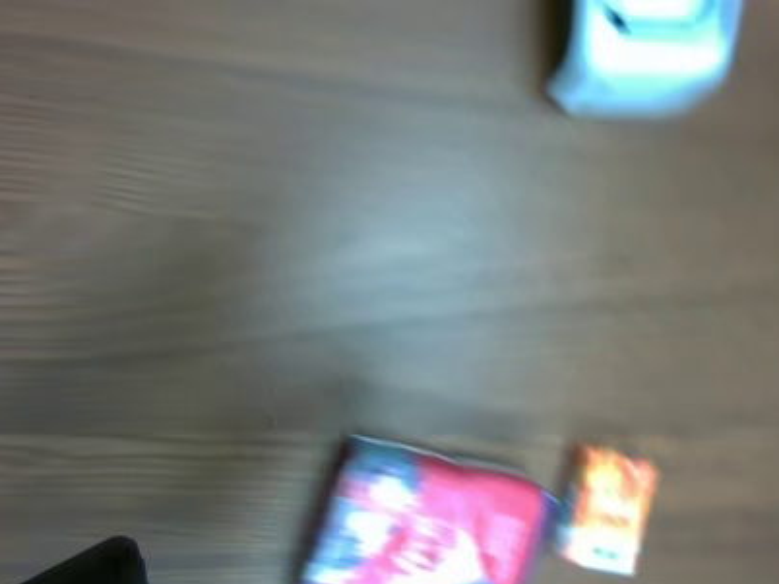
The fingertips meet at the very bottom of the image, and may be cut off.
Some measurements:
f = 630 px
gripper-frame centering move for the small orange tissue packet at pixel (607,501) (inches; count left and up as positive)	(-3.6, -7.5)
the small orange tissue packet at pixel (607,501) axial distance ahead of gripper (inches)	9.8
